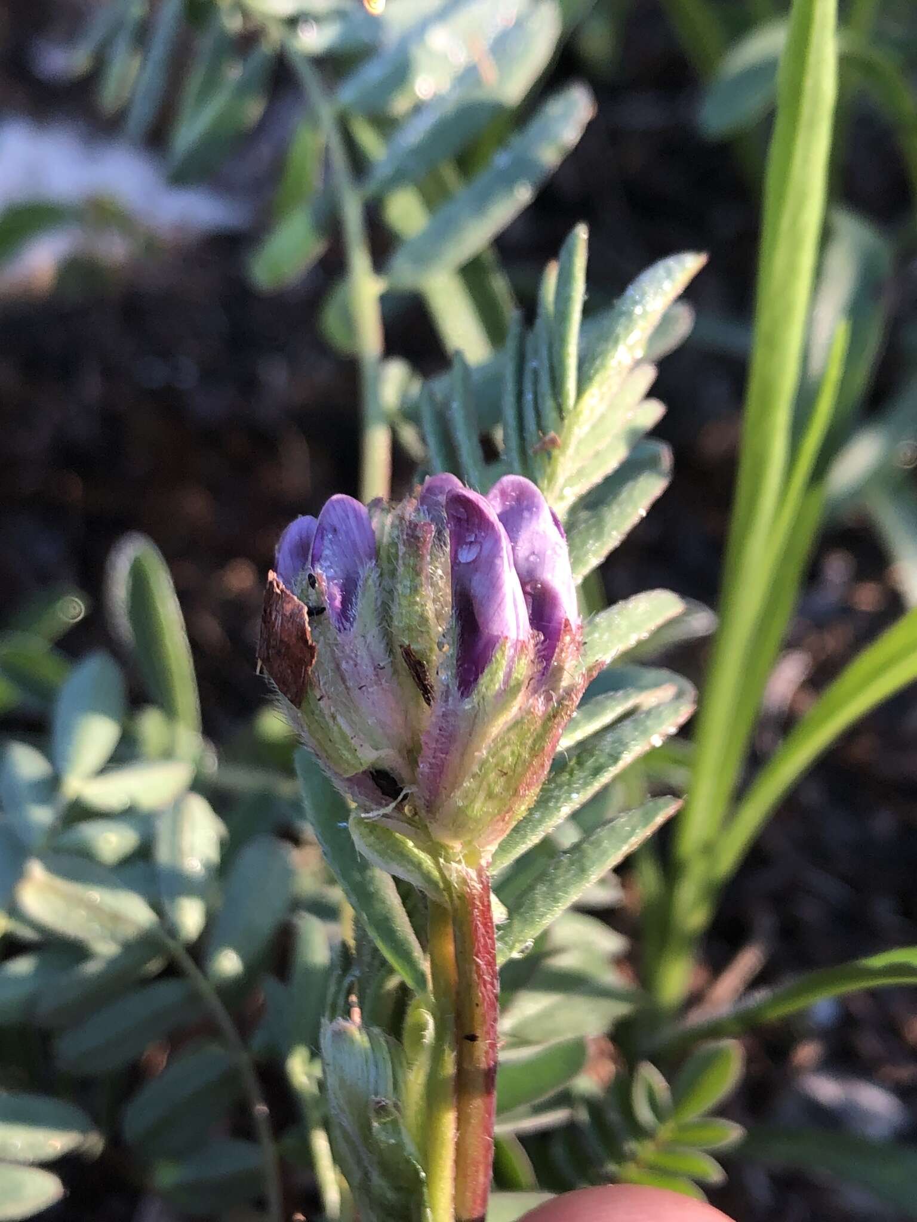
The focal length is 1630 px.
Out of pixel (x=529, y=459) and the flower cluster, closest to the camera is the flower cluster.
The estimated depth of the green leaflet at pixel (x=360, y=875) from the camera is 9.9 centimeters.
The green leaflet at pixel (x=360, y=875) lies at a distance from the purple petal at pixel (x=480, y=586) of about 2.4 centimeters.
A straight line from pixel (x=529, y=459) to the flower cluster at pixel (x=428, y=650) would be 2.4 centimeters long.
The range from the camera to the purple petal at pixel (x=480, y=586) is 8.5 centimeters.
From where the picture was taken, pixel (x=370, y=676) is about 8.6 centimeters away.
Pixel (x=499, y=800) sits 8.6 centimeters from the camera.
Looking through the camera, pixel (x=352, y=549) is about 8.9 centimeters away.
